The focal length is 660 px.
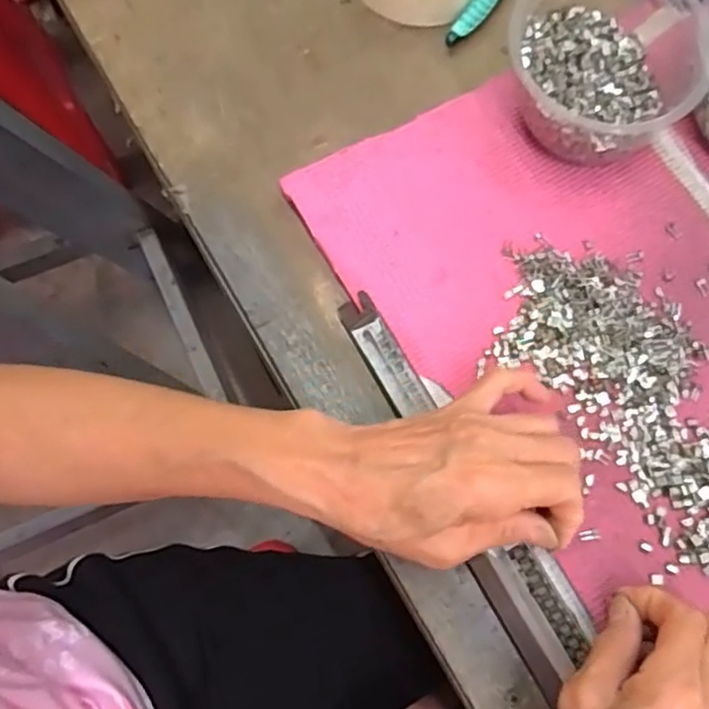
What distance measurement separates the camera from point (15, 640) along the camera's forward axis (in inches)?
16.31

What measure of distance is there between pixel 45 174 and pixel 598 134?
26.19 inches

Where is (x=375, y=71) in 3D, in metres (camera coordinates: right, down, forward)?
(0.017, -0.187, 0.471)

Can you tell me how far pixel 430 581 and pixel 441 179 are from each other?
0.243m

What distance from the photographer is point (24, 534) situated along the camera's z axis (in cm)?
89.3

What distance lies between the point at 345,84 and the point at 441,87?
6.4 cm

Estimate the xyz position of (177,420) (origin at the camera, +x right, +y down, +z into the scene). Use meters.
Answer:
(-0.083, 0.033, 0.326)

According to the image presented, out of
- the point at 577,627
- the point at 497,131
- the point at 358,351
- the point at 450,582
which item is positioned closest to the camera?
the point at 577,627

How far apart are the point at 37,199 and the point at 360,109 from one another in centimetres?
56.2

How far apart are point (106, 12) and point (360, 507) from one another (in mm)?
385

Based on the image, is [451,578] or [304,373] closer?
[451,578]

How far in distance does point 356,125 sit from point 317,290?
0.117 metres

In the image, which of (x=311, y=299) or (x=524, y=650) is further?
(x=311, y=299)

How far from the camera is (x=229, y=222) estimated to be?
432mm

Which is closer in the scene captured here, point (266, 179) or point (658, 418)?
point (658, 418)

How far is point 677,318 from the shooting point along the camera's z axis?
0.384 metres

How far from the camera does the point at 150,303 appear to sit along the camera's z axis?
1213 mm

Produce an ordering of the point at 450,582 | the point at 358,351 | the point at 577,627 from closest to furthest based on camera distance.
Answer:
the point at 577,627 → the point at 450,582 → the point at 358,351

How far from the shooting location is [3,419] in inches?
12.98

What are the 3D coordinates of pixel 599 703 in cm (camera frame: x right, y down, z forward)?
(10.8, 15.5, 27.0)

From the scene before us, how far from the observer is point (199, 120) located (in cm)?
45.6

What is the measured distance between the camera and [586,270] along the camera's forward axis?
39.7cm

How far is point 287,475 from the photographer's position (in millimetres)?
305
